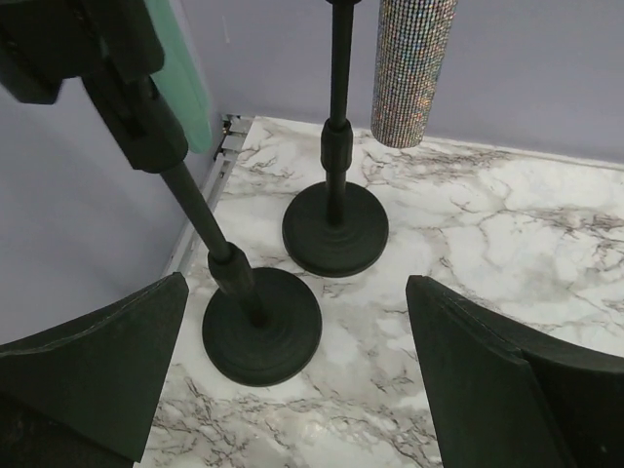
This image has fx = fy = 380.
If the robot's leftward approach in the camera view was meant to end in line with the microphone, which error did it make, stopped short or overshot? overshot
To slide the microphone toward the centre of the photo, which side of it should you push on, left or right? right
